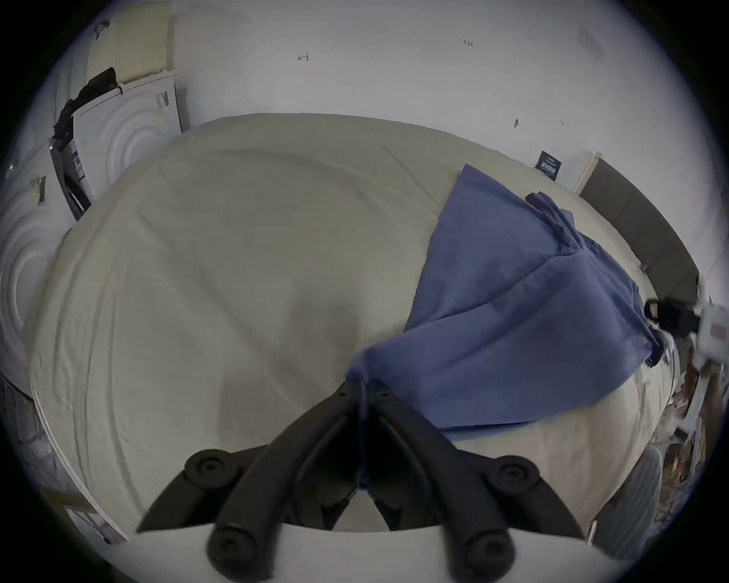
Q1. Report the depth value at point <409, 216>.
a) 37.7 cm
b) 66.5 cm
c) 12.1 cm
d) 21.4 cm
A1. d

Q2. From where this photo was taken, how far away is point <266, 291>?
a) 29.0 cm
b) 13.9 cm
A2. b

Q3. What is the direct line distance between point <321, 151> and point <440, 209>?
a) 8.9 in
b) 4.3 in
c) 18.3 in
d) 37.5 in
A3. a

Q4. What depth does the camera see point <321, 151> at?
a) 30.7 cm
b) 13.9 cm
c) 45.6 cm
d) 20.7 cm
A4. a

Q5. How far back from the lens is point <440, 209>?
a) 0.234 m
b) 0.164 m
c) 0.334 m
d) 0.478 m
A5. a

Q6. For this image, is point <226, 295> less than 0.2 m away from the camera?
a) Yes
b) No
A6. a

